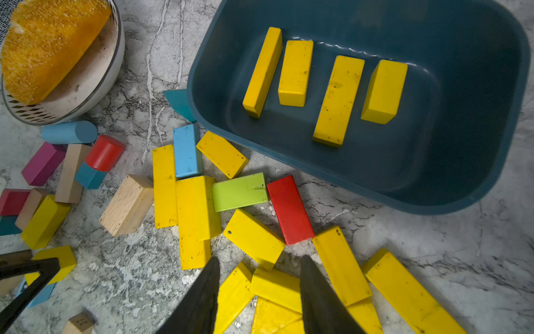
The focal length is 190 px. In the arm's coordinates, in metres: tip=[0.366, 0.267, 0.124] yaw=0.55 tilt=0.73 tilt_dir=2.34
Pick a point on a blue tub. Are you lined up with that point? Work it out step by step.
Blue tub: at (476, 138)
Where the gripper would land, going straight down: (278, 241)
Offset right in the picture ≈ 0.150 m
Offset up in the picture ≈ 0.077 m
Picture right, in the arm's axes = (cos(yaw), sin(yaw)) = (cos(0.55), sin(0.55)) = (0.853, 0.523)
Picture up, in the arm's axes = (-sin(yaw), cos(yaw)) = (-0.523, 0.853)
Move = offset right × picture right + offset up × picture up = 0.150 × (0.853, 0.523) + 0.077 × (-0.523, 0.853) = (0.088, 0.144) m
New position = tip + move = (0.366, 0.267) + (0.088, 0.144) = (0.454, 0.411) m
Length of the move = √(0.088² + 0.144²) = 0.169 m
Lined up (within 0.02 m)? 0.169 ≥ 0.02, so no
